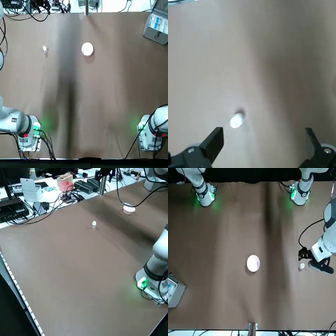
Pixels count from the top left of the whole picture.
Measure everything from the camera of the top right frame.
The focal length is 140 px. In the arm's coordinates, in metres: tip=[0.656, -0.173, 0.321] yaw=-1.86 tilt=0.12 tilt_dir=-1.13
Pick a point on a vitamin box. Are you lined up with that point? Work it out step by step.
Vitamin box: pixel (235, 121)
Spot straight below the gripper: (262, 95)
Gap right in the image ≈ -0.084 m
Gap up in the image ≈ -0.076 m
Image right, in the arm's axes = (cos(yaw), sin(yaw)) = (cos(-1.86), sin(-1.86)) = (-0.285, -0.958)
Image up, in the arm's axes = (-sin(yaw), cos(yaw)) = (0.958, -0.285)
Move = gap right × image right + gap up × image up = -0.084 × (-0.285, -0.958) + (-0.076) × (0.958, -0.285) = (-0.049, 0.102) m
Goal = tip + move = (0.656, -0.173) + (-0.049, 0.102) = (0.607, -0.071) m
Distance to move = √((-0.049)² + 0.102²) = 0.113 m
Lined up (within 0.02 m)? 0.113 ≥ 0.02, so no
